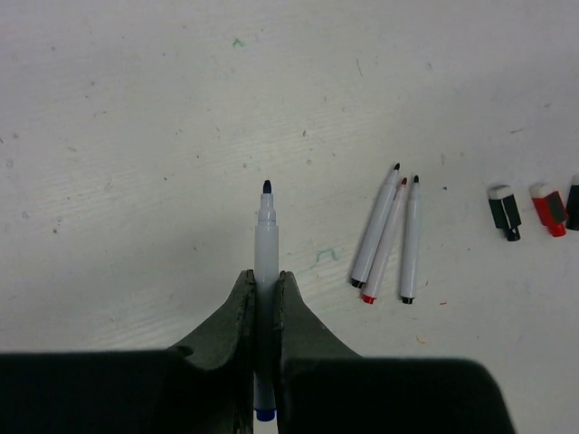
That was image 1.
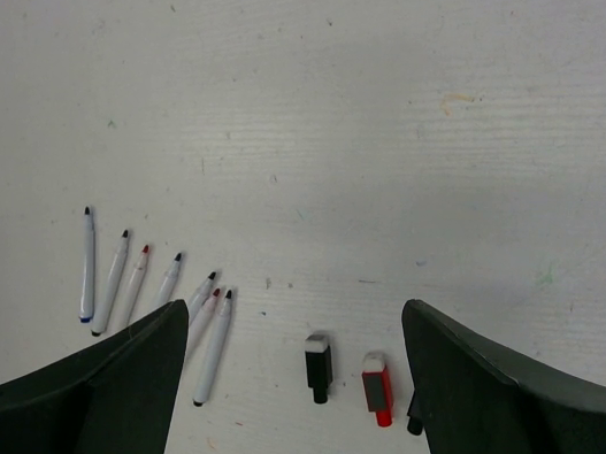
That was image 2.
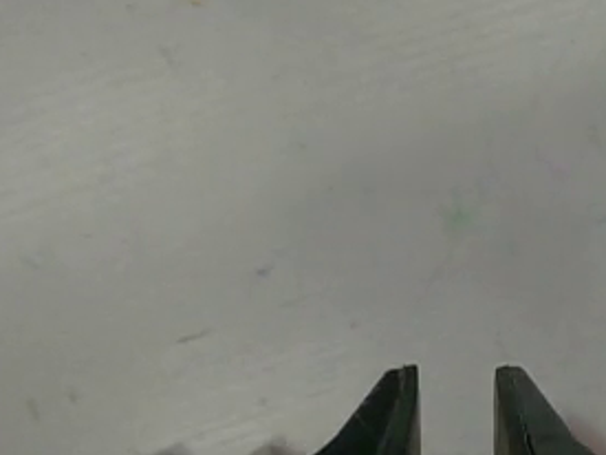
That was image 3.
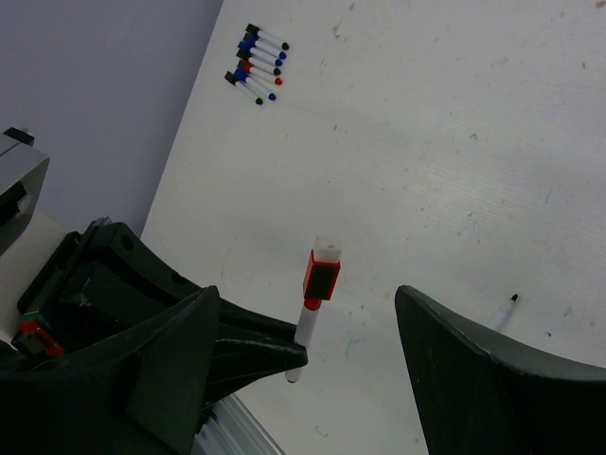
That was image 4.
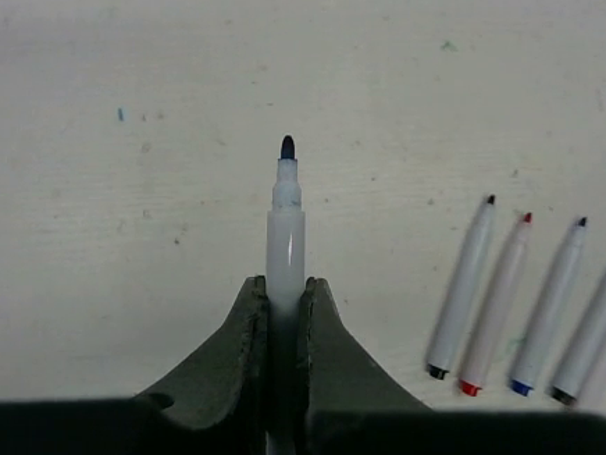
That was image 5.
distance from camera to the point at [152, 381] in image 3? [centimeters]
Approx. 29.0 centimetres.
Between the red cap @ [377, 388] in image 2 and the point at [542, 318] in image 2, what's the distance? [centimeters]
Approx. 9.4 centimetres.
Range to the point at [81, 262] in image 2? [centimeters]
Approx. 33.8 centimetres.
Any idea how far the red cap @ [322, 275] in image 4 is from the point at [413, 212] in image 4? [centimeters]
Approx. 20.5 centimetres.
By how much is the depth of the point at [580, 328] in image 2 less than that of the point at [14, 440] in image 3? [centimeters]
8.5 centimetres.
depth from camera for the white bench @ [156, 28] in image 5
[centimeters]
Approx. 25.4 centimetres.
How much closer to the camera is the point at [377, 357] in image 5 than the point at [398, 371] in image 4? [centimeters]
8.5 centimetres.
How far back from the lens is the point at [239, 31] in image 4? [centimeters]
Approx. 59.3 centimetres.
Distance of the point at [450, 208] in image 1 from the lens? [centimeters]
Approx. 25.0 centimetres.
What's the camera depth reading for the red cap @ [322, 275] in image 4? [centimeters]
Approx. 16.8 centimetres.
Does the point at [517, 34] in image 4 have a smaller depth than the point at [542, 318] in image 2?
No.
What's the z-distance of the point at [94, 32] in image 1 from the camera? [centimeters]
Approx. 20.5 centimetres.
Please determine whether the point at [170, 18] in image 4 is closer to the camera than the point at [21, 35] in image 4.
No.
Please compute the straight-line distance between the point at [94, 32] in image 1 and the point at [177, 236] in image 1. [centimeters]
Approx. 13.0 centimetres.
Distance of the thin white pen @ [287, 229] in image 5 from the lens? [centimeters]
Approx. 13.3 centimetres.
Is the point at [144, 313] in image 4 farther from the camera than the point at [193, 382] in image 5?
Yes.
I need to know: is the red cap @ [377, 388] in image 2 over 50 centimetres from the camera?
No.
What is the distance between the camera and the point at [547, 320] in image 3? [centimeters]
Approx. 25.1 centimetres.
